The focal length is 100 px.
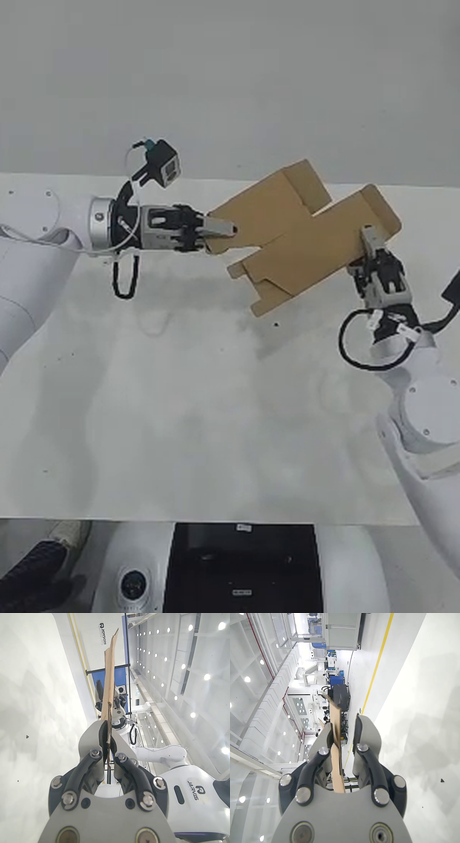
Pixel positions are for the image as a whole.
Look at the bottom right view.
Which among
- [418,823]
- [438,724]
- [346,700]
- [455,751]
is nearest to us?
[455,751]

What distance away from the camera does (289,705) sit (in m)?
7.376

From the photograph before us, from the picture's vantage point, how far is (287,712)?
23.605 ft

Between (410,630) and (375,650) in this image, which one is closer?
(410,630)

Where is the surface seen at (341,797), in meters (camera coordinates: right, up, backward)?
(-0.002, -0.039, -0.059)

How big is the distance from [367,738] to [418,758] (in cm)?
23.6

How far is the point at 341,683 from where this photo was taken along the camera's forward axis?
12.804ft

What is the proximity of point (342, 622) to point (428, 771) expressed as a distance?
2910mm

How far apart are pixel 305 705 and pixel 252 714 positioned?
3.496 m

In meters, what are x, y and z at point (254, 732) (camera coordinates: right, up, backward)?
(-3.615, -0.202, -4.073)

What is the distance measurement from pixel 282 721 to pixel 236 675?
3.122m

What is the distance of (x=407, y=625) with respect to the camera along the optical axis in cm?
95.5

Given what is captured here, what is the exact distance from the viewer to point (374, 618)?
1638mm

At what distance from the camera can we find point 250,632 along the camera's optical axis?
397.1 cm

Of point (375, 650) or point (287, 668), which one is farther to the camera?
point (287, 668)

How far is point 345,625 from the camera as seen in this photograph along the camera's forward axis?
2002mm

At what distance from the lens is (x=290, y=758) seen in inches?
258.57
